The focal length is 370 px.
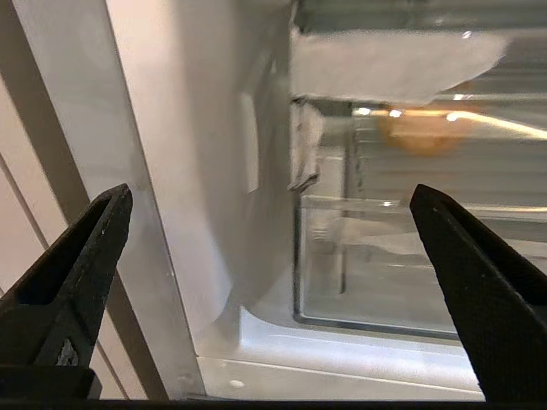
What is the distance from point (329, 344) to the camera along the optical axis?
7.59 inches

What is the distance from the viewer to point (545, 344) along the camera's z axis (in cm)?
7.3

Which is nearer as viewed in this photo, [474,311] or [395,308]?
[474,311]

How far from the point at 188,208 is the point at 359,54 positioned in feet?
0.253

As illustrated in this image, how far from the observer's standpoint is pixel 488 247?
0.323ft

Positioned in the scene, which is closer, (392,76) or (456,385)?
(392,76)

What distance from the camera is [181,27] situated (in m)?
0.100

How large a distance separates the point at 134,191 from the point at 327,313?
0.396ft

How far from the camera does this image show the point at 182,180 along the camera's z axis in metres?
0.128

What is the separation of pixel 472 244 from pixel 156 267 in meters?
0.118

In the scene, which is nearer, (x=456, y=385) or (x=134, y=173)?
(x=134, y=173)

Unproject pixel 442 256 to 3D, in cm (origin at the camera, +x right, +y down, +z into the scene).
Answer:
(4.7, 1.5, 10.8)

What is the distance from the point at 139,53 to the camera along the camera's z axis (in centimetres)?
9.9

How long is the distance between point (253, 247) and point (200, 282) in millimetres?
30

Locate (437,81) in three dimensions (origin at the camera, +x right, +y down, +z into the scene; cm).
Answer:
(4.8, -3.7, 11.4)

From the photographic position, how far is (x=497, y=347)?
0.086 metres

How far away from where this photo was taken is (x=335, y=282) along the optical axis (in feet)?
0.674
